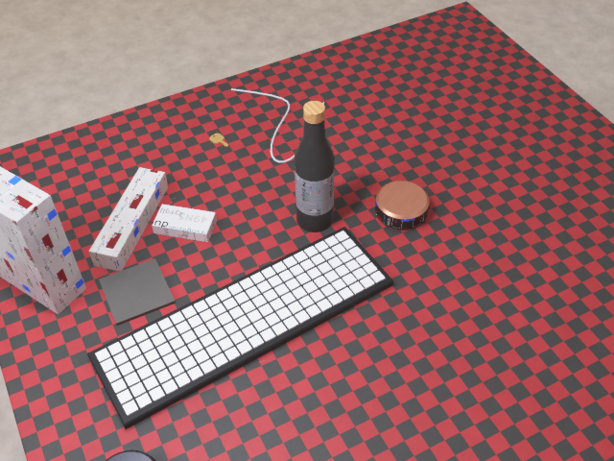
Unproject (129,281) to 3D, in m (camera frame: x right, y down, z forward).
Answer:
(-0.267, 0.078, 1.136)

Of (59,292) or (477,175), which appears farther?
(477,175)

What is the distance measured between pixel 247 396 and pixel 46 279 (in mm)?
325

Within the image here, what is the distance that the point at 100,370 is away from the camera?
1027 mm

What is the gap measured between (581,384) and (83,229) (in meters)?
0.788

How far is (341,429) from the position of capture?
0.980 meters

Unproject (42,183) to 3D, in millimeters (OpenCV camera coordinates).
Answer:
(-452, -79, 1284)

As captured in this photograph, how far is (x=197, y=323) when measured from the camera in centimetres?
107.2

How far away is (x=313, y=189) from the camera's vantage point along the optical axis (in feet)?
3.709

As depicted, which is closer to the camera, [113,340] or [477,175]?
[113,340]

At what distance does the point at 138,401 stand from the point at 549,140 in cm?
83.5

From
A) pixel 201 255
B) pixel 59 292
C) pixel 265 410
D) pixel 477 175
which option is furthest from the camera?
pixel 477 175

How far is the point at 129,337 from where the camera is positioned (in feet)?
3.469

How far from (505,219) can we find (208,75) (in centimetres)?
181.5

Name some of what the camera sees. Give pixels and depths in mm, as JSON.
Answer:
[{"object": "tile", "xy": [136, 291], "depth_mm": 1124}]

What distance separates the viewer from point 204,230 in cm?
118.3

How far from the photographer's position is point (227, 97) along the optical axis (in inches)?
56.34

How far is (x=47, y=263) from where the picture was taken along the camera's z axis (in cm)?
103.6
